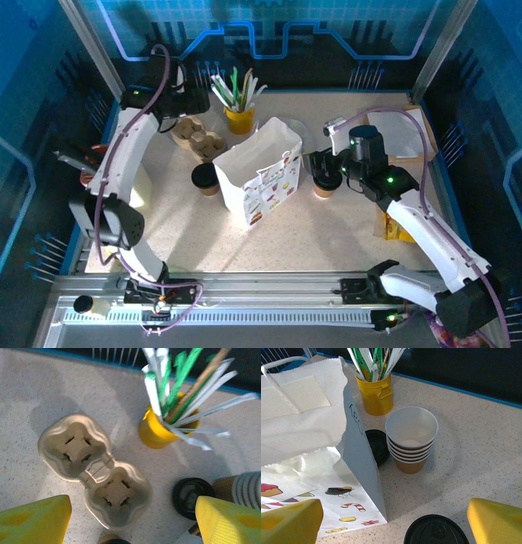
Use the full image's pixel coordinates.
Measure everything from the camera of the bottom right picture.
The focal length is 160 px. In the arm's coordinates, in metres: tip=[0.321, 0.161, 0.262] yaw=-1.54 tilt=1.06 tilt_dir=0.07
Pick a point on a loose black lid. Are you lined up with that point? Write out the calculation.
Loose black lid: at (377, 446)
Spot straight below the gripper: (403, 541)
Error right in the picture ≈ -0.053 m
Error up in the picture ≈ 0.199 m
Picture right, in the arm's axes = (cos(yaw), sin(yaw)) = (cos(-1.54), sin(-1.54)) = (0.031, -1.000)
Picture up, in the arm's axes = (-sin(yaw), cos(yaw)) = (1.000, 0.031)
Move = error right * picture right + error up * picture up = -0.053 * (0.031, -1.000) + 0.199 * (1.000, 0.031) = (0.197, 0.059) m
Target = tip + move = (0.321, 0.161) + (0.197, 0.059) = (0.518, 0.220) m
Distance to move = sqrt(0.197^2 + 0.059^2) = 0.206 m
Lined up (within 0.02 m)? 0.206 >= 0.02, so no
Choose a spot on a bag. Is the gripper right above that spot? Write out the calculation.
Bag: at (301, 409)
Spot straight below the gripper: (403, 541)
Error right in the picture ≈ -0.114 m
Error up in the picture ≈ 0.126 m
Picture right, in the arm's axes = (cos(yaw), sin(yaw)) = (cos(-1.54), sin(-1.54)) = (0.031, -1.000)
Picture up, in the arm's axes = (-sin(yaw), cos(yaw)) = (1.000, 0.031)
Move = error right * picture right + error up * picture up = -0.114 * (0.031, -1.000) + 0.126 * (1.000, 0.031) = (0.122, 0.118) m
Target = tip + move = (0.321, 0.161) + (0.122, 0.118) = (0.443, 0.279) m
Distance to move = sqrt(0.122^2 + 0.118^2) = 0.170 m
Lined up (within 0.02 m)? 0.170 >= 0.02, so no
